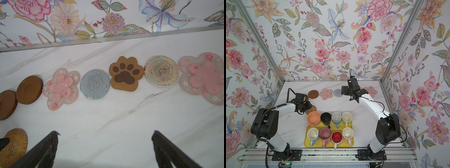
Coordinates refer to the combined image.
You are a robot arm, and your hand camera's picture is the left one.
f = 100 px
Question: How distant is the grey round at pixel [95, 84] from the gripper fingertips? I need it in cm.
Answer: 24.8

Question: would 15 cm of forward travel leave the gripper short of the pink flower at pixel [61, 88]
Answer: Yes.

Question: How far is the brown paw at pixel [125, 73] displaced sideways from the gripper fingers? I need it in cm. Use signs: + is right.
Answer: 7.7

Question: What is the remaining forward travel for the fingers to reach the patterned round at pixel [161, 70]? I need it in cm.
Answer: 22.9

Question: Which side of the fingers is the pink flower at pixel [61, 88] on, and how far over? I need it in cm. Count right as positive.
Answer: -15.6

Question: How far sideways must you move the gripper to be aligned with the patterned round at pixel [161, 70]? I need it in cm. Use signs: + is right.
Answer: 18.9

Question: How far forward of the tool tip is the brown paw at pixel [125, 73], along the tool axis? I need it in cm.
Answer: 24.3

